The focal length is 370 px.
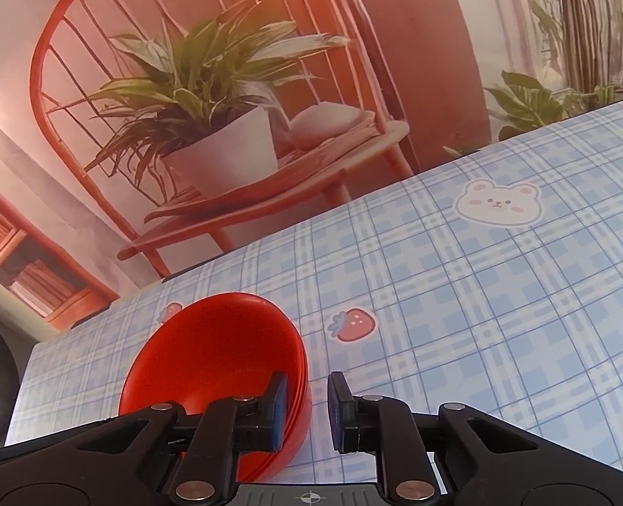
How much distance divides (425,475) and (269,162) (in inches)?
17.33

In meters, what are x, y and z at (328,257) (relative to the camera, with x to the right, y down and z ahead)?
(0.013, 0.003, 0.293)

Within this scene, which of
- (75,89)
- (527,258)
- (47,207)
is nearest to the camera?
(527,258)

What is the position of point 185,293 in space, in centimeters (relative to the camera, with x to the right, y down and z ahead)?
(-12.1, 3.7, 34.8)

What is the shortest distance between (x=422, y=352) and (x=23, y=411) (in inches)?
19.41

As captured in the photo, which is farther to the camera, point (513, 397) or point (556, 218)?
point (556, 218)

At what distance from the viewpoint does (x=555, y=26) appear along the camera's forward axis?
344mm

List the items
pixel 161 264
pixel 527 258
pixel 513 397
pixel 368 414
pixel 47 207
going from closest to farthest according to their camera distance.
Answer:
pixel 368 414 < pixel 513 397 < pixel 527 258 < pixel 47 207 < pixel 161 264

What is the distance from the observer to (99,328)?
38.6cm

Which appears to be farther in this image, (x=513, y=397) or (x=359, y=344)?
(x=359, y=344)

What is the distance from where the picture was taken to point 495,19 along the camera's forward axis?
35.2 cm

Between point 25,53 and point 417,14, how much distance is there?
1.501 ft

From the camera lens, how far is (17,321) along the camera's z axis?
3.586ft

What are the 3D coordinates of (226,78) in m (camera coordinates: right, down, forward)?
(-0.093, -0.199, 0.384)

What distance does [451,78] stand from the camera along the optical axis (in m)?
0.41

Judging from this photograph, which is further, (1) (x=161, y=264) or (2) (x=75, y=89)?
(1) (x=161, y=264)

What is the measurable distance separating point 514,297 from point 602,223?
91 millimetres

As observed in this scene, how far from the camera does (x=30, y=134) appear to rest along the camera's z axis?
14.95 inches

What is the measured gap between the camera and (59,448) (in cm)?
5.6

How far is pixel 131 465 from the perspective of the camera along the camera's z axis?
0.06 meters

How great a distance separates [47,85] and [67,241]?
0.881ft

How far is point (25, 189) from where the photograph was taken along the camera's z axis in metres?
0.43

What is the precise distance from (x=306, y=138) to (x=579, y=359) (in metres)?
0.38
